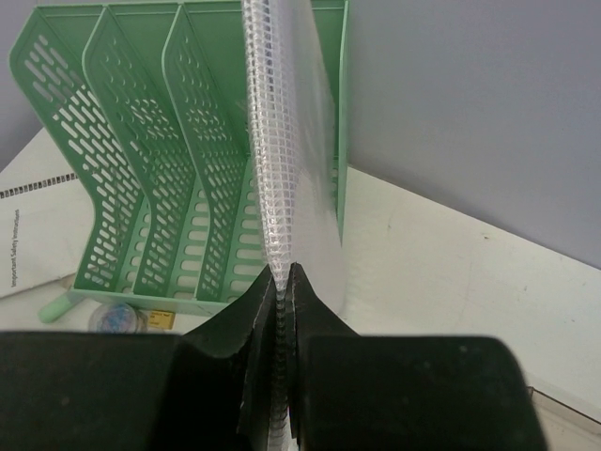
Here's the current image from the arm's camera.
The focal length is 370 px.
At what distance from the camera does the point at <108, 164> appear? Its depth is about 49.9cm.
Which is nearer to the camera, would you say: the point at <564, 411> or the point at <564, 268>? That would be the point at <564, 411>.
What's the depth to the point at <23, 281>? About 55.9cm.
